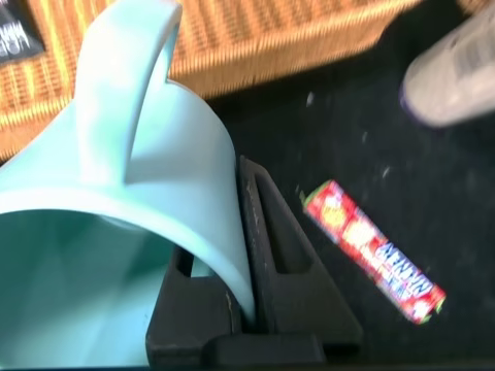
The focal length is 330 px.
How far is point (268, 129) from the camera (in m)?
0.290
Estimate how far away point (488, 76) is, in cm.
21.2
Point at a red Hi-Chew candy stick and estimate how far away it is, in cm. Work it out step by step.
Location: (413, 293)
Edges: (314, 192), (432, 311)
Size in the image = sqrt((432 - 314)**2 + (311 - 192)**2) = 168 px
Real size ~ 12.7 cm
Depth = focal length * real size / size in the image = 330 * 12.7 / 168 = 24.9 cm
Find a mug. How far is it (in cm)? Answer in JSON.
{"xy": [39, 266], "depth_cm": 12.4}
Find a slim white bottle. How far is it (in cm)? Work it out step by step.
Location: (472, 75)
Edges: (461, 26), (490, 111)
Size in the image = sqrt((490 - 461)**2 + (111 - 26)**2) = 90 px
Real size ~ 6.5 cm
Depth = focal length * real size / size in the image = 330 * 6.5 / 90 = 23.8 cm
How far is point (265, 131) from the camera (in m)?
0.290
